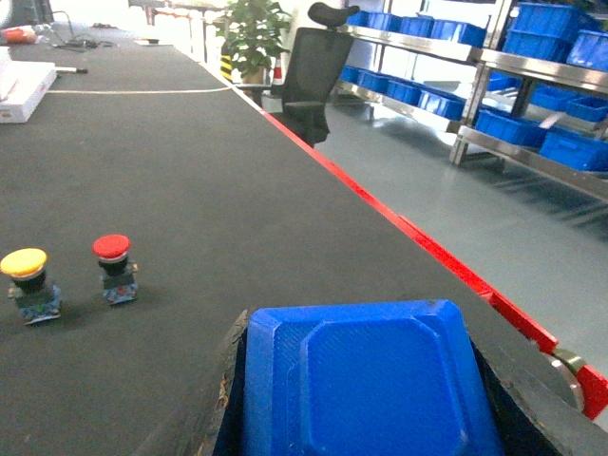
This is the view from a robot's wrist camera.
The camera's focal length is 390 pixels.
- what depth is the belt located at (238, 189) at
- It's about 74.7 cm away.
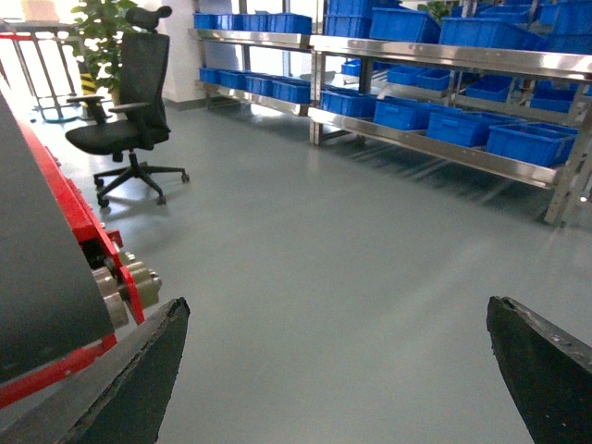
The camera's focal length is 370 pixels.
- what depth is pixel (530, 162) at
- It's about 202.9 cm away.
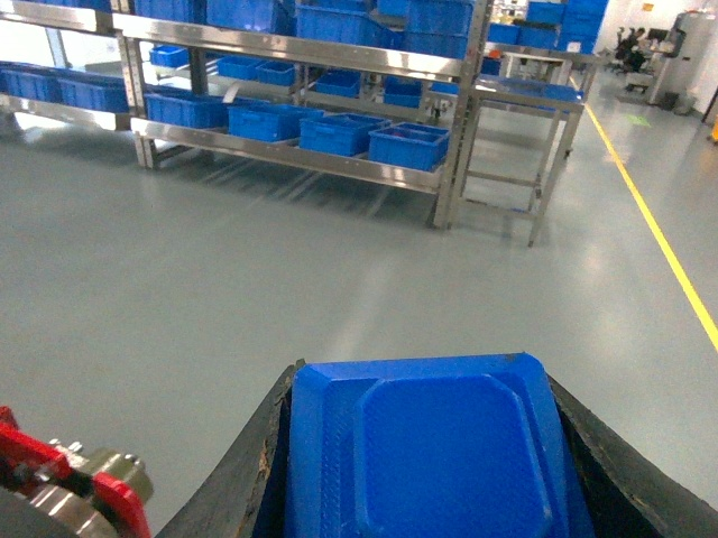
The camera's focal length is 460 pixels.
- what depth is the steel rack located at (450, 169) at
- It's about 243.4 cm away.
